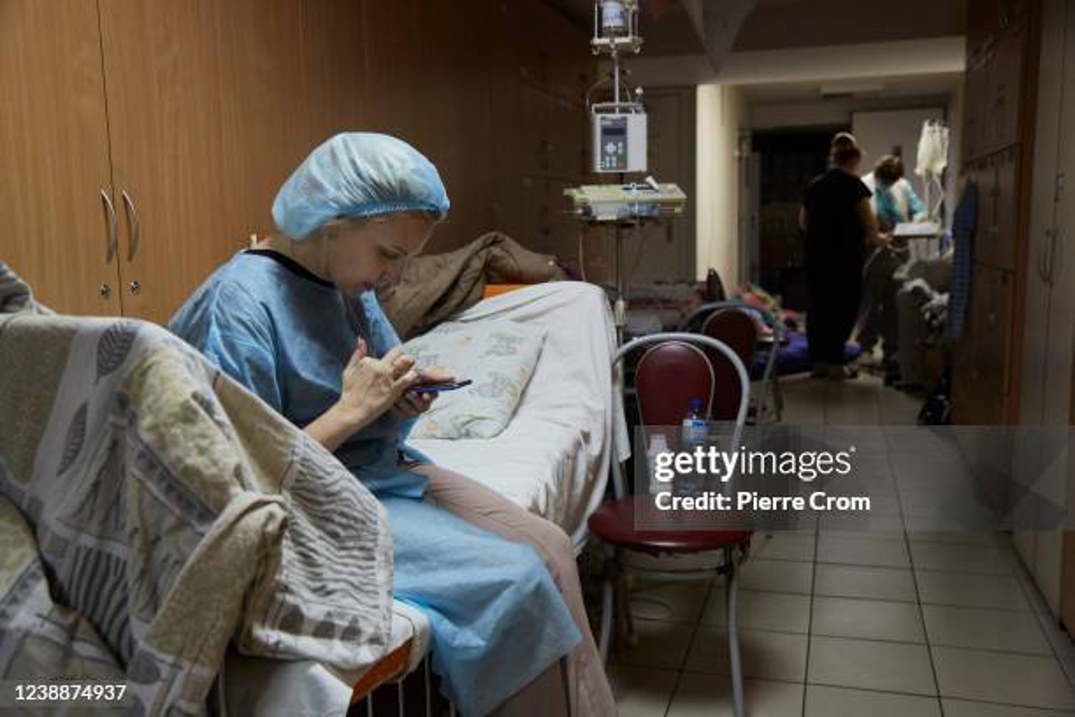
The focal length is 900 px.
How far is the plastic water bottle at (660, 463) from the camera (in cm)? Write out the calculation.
Endpoints: (657, 433), (662, 493)
Real size ≈ 16.0 cm
Size in pixels = √((662 − 657)² + (493 − 433)²) = 60 px
Distance = focal length × real size / size in pixels = 900 × 16.0 / 60 = 240.0 cm
